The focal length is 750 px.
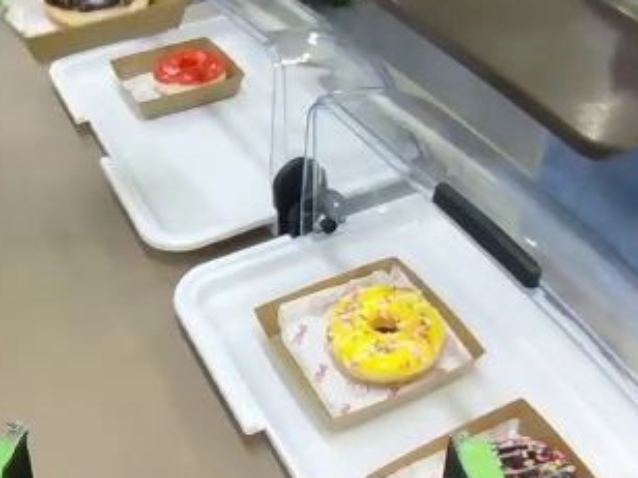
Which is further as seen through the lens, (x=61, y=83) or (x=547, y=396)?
(x=61, y=83)

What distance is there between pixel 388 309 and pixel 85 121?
0.457 meters

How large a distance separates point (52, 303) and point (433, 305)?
341 mm

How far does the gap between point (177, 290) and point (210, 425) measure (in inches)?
5.02

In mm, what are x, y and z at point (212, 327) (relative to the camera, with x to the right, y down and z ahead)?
(-89, 75, 621)

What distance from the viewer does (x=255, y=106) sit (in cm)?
89.8

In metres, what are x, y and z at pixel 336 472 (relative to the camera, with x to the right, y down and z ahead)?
(0.016, 0.169, 0.527)

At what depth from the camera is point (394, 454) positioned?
54.2 centimetres

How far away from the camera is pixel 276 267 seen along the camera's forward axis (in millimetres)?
670

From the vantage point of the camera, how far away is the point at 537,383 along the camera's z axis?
1.942 feet

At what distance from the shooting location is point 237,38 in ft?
3.374

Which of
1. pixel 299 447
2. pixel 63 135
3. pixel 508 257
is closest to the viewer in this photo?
pixel 508 257

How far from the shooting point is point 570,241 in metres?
0.449

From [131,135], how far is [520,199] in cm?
52.1

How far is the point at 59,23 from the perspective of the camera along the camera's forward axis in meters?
0.550

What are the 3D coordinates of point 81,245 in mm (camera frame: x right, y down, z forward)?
(-233, 6, 714)

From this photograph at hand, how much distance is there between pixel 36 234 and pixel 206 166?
198mm

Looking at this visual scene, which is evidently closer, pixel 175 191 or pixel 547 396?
pixel 547 396

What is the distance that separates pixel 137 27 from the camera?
565 millimetres

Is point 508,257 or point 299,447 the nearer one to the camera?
point 508,257

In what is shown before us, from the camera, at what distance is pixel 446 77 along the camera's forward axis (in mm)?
2899

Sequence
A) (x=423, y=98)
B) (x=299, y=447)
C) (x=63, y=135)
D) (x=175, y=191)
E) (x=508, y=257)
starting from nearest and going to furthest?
(x=508, y=257) → (x=299, y=447) → (x=423, y=98) → (x=175, y=191) → (x=63, y=135)

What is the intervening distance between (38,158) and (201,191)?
0.711 ft
